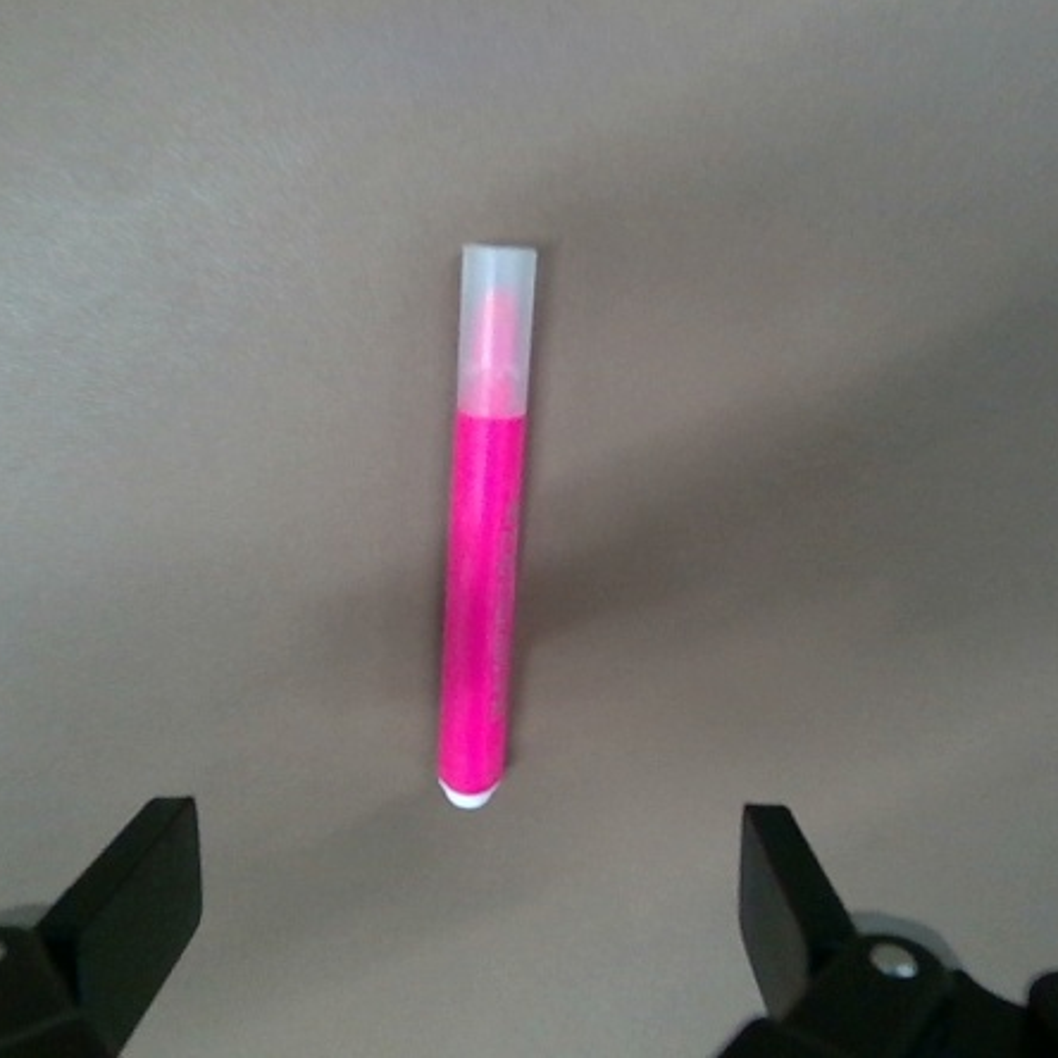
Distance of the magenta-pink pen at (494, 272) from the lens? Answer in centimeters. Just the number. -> 18.9
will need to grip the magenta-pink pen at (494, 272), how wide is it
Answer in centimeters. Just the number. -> 1.5
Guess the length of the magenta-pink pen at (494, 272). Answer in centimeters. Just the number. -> 13.2
